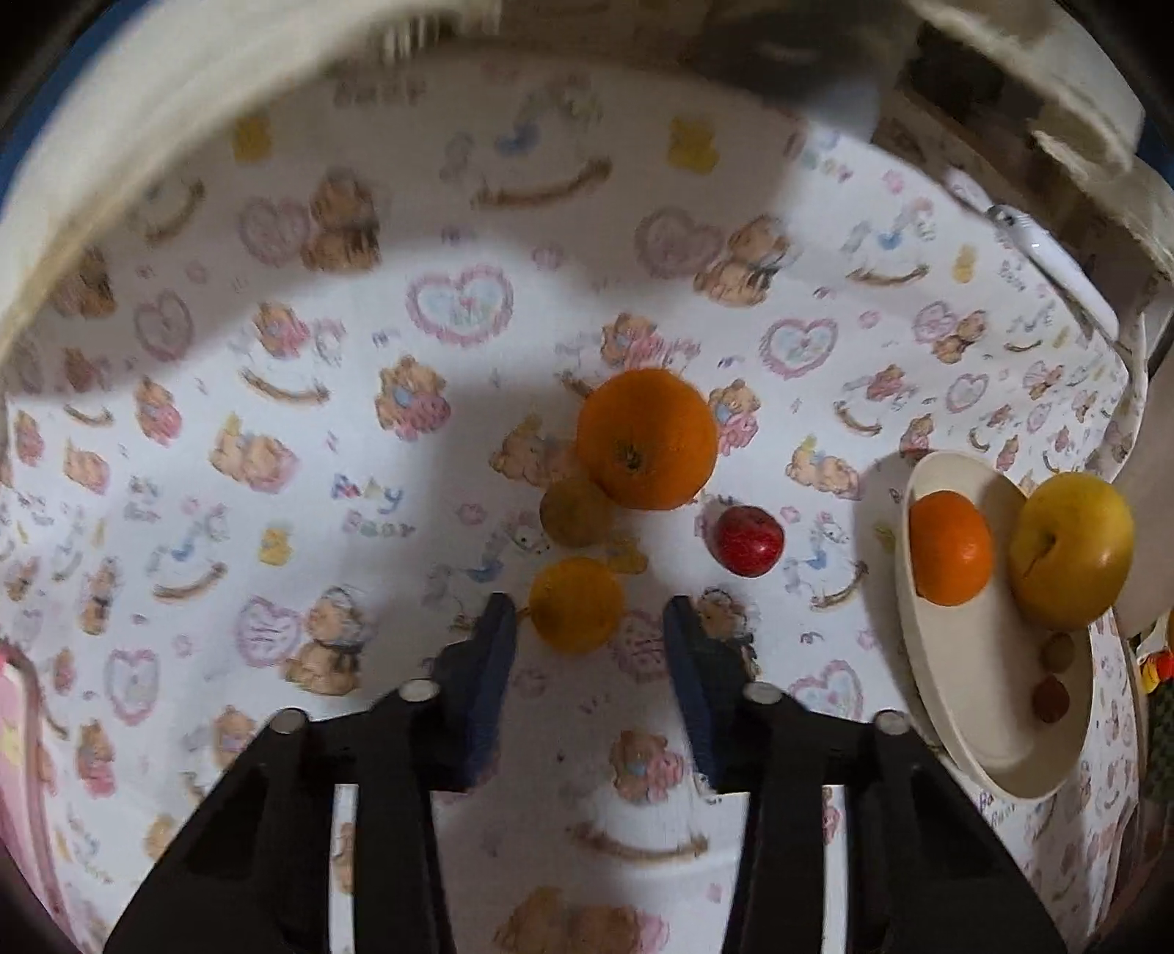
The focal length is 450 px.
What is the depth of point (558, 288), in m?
0.14
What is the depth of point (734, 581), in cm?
15.9
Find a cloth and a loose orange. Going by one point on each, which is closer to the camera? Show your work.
Cloth: at (221, 440), depth ≈ 14.9 cm
Loose orange: at (577, 604), depth ≈ 12.4 cm
Compare the depths: 12.4 < 14.9
Closer to the camera: loose orange
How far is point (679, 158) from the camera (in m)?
0.10
